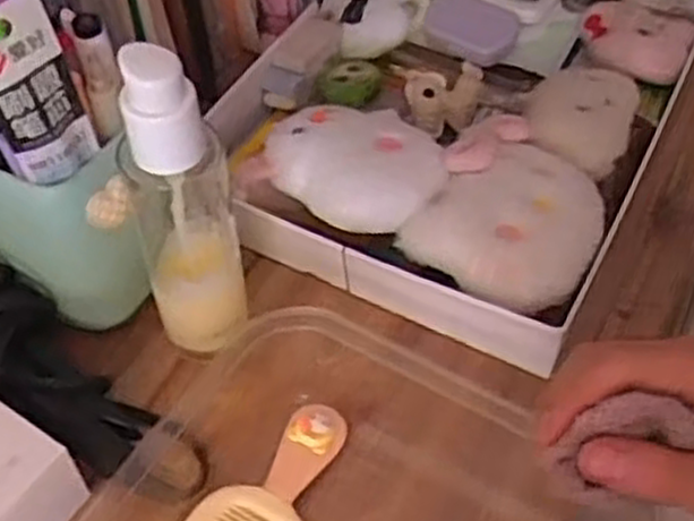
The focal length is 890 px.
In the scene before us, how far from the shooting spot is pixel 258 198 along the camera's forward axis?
1.560ft

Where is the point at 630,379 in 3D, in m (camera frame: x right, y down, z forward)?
(0.110, 0.047, 0.343)

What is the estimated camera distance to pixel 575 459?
33.7 cm

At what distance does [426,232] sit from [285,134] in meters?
0.093

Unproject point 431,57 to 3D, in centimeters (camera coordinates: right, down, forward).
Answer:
(5.6, -13.3, 57.8)

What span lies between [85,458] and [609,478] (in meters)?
0.229

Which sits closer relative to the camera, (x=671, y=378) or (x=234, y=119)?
(x=671, y=378)

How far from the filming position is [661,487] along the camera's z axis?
33.2 centimetres

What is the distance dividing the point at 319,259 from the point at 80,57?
15.5cm

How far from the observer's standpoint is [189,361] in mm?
453

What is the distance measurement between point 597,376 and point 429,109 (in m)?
0.225

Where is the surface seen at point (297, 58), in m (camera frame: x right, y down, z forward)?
(-0.030, -0.122, 0.539)

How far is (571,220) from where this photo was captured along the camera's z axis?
0.444m

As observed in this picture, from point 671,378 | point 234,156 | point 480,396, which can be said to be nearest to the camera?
point 671,378

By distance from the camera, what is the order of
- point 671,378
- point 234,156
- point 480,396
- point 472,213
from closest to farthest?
point 671,378
point 480,396
point 472,213
point 234,156

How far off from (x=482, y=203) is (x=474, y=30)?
16.7 centimetres

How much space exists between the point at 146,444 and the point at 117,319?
6.8 centimetres

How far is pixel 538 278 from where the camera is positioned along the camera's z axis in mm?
427

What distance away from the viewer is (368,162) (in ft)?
1.462

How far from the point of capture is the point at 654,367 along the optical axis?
13.60 inches

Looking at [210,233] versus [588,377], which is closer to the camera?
[588,377]

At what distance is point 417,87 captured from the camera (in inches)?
21.17

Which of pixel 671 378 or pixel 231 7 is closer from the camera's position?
pixel 671 378
